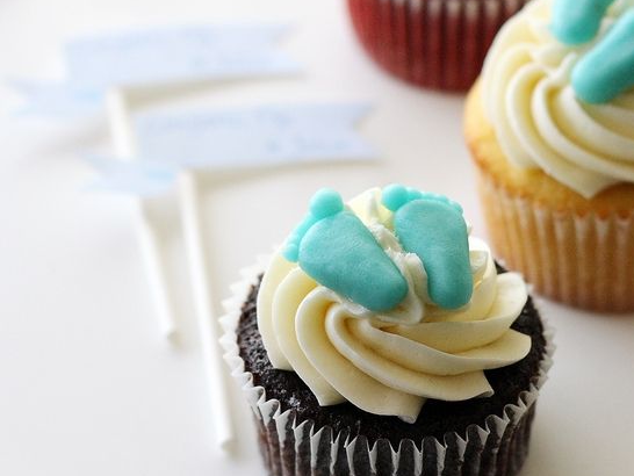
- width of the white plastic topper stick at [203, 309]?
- 0.4 centimeters
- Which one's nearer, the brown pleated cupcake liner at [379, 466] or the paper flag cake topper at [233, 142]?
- the brown pleated cupcake liner
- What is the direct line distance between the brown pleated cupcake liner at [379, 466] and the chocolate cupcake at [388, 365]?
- 2.2 centimeters
